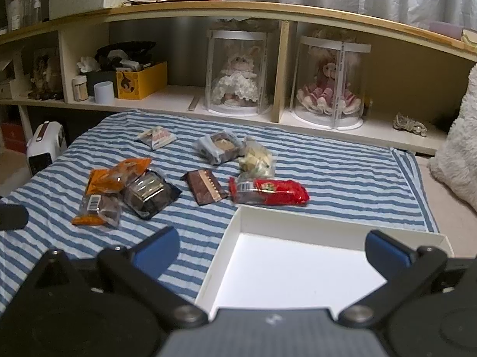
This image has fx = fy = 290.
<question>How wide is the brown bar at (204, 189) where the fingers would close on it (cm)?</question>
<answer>around 5.1cm</answer>
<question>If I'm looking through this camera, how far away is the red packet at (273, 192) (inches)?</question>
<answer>around 18.5in</answer>
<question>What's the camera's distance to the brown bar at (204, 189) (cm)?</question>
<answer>around 47.7cm</answer>
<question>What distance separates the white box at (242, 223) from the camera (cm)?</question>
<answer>around 41.7cm</answer>
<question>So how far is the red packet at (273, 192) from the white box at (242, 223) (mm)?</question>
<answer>around 81mm</answer>
